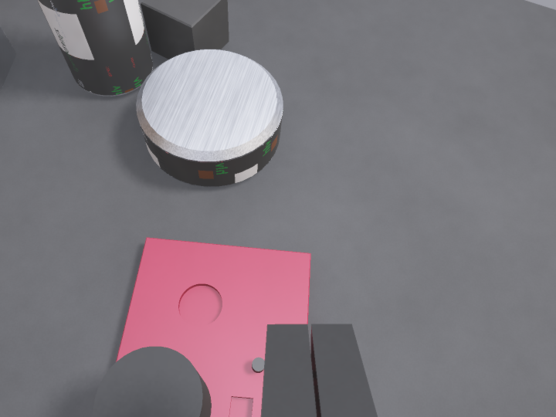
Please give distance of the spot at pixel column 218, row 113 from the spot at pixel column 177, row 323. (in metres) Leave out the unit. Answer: 0.115
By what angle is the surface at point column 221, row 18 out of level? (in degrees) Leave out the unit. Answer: 90
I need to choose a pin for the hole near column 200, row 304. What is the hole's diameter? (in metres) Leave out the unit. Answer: 0.022
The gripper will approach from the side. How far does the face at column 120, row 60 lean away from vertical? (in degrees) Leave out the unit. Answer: 0
